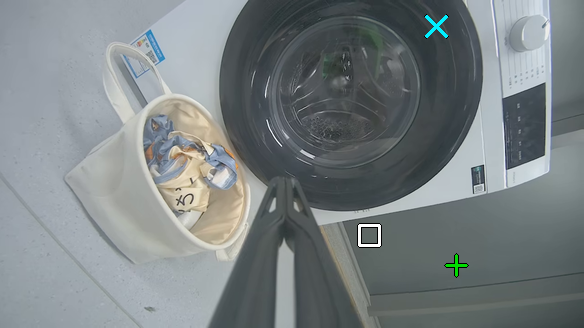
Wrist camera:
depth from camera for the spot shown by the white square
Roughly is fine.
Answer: 166 cm.
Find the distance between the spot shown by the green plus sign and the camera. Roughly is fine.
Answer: 153 cm.
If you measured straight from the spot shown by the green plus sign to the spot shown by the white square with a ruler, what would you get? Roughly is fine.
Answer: 63 cm.
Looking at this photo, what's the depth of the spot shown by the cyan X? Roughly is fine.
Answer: 34 cm.
